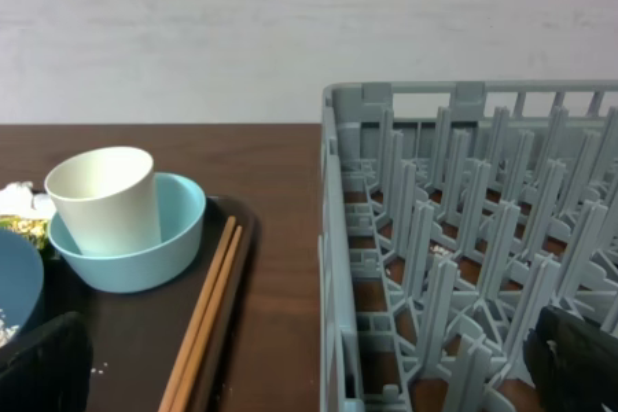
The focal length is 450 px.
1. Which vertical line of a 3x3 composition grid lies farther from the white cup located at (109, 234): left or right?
Right
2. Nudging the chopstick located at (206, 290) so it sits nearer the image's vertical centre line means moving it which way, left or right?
Right
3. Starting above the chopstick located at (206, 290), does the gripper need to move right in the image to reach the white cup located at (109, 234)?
No
